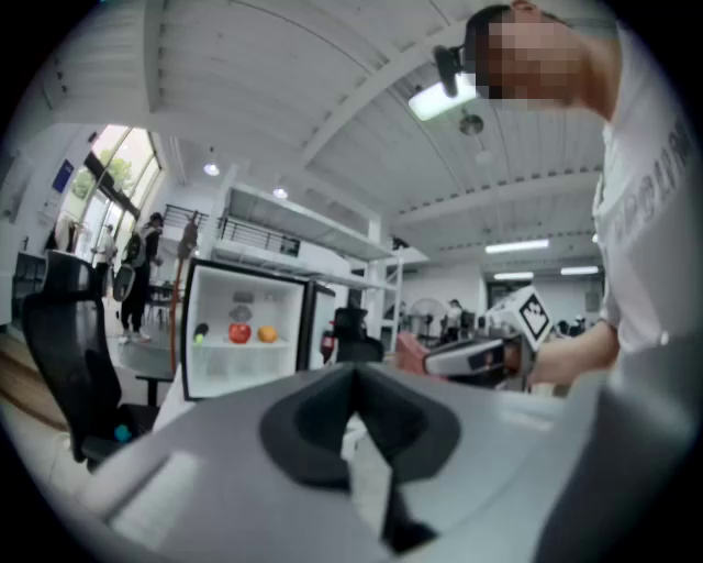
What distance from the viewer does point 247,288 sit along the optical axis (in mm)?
662

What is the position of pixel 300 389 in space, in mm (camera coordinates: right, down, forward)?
(-23, 49, 65)

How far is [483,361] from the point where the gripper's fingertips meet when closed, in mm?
161

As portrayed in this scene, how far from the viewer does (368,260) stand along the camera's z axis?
2390mm

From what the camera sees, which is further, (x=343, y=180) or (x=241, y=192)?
(x=343, y=180)

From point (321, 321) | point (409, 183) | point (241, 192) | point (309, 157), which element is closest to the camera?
point (321, 321)

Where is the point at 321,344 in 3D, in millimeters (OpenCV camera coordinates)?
(-149, 303, 753)

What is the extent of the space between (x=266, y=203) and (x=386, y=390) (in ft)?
4.58

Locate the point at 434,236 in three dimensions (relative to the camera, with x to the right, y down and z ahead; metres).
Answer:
(1.834, -0.995, 3.430)

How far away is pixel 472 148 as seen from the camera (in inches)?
49.43

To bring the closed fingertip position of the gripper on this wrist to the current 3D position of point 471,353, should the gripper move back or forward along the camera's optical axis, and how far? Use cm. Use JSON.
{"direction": "forward", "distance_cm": 5.1}

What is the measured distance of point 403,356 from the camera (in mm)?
1840

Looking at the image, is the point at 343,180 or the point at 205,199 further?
the point at 205,199

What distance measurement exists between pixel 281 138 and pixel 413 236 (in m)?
3.02

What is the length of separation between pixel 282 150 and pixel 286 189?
3.896 ft

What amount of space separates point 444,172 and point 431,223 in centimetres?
130.2

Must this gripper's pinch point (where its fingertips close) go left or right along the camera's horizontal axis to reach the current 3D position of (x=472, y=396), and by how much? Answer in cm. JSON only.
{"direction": "right", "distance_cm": 4.1}

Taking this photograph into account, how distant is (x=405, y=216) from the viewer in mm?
2765

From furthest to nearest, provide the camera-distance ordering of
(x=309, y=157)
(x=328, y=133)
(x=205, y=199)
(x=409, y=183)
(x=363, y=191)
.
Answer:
(x=205, y=199) → (x=363, y=191) → (x=409, y=183) → (x=309, y=157) → (x=328, y=133)

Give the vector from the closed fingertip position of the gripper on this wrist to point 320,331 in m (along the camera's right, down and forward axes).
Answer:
(-0.156, 0.177, 0.622)

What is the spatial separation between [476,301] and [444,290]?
3.277 ft

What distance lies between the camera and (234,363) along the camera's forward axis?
0.59 meters

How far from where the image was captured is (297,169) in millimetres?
1701

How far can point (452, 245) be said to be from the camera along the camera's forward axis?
3.73 meters

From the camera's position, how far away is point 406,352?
5.940 feet

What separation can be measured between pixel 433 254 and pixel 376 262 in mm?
2530

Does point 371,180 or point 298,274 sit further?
point 371,180
